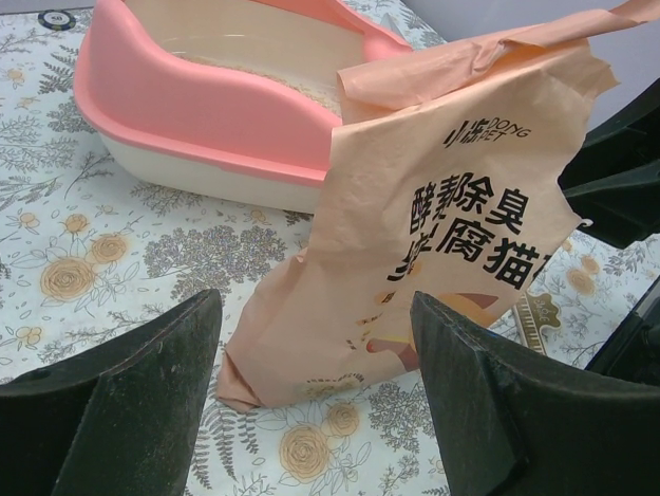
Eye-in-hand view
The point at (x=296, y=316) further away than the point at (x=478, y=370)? yes
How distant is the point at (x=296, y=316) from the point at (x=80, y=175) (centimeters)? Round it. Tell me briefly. Around 29 centimeters, point to point.
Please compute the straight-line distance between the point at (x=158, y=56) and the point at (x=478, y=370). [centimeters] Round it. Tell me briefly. Roughly 30 centimeters in a straight line.
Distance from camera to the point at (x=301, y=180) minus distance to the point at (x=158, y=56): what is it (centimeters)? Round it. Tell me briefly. The gap is 7 centimeters.
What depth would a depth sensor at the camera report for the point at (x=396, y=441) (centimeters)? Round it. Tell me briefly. Depth: 34 centimeters.
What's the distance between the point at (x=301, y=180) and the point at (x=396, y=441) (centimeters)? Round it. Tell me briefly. Best guess: 23 centimeters.
